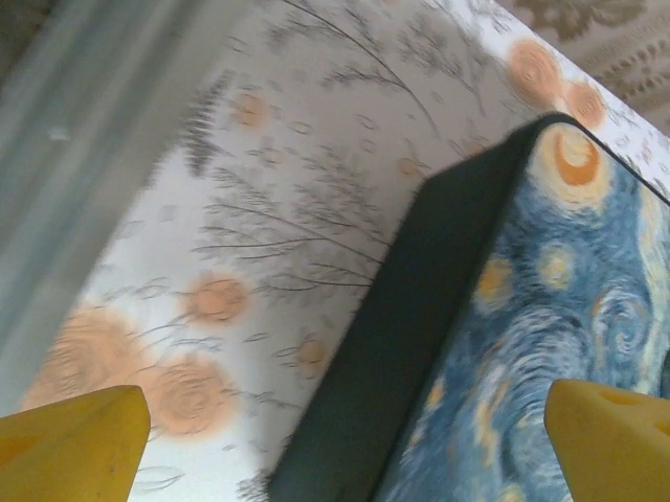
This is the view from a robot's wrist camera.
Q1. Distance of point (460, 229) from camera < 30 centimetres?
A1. Yes.

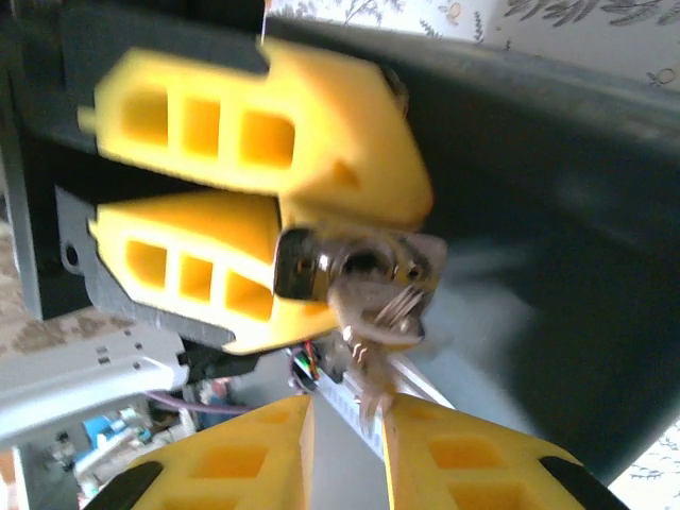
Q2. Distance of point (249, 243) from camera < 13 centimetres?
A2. Yes.

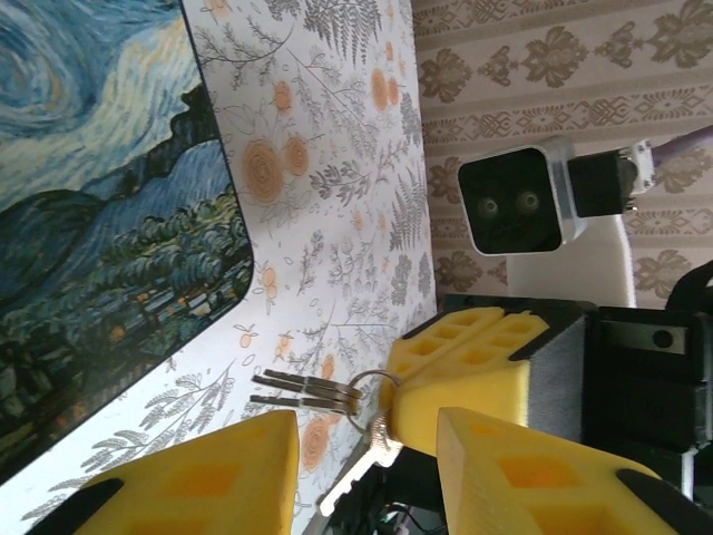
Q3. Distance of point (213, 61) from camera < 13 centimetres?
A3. No.

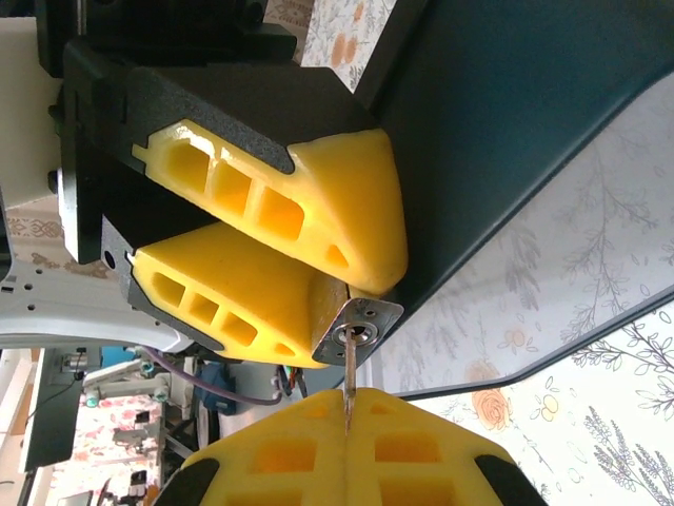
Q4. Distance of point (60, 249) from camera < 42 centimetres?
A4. No.

